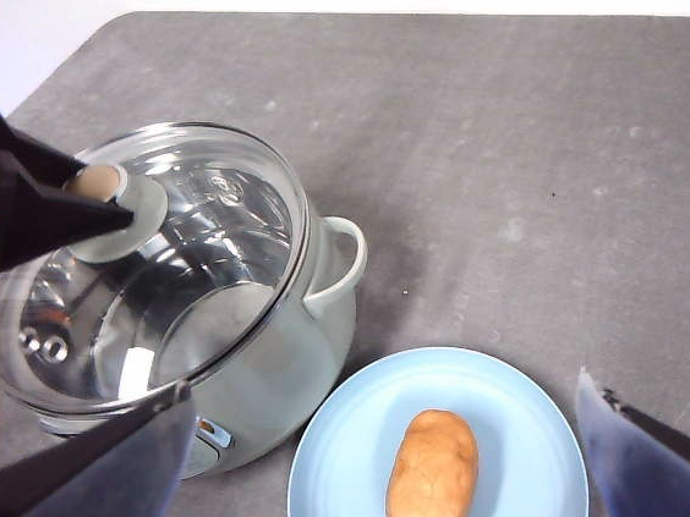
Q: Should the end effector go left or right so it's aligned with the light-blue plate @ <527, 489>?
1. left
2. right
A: 2. right
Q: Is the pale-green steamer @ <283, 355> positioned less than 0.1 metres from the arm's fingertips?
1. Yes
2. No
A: 2. No
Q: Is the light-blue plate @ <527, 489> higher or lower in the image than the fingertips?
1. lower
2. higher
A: 1. lower
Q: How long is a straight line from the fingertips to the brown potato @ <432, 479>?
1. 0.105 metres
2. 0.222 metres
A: 2. 0.222 metres
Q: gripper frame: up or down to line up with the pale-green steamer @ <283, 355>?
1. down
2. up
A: 1. down
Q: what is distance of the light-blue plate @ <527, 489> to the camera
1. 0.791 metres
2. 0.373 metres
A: 2. 0.373 metres
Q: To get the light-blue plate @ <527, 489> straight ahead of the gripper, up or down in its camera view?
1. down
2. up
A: 1. down
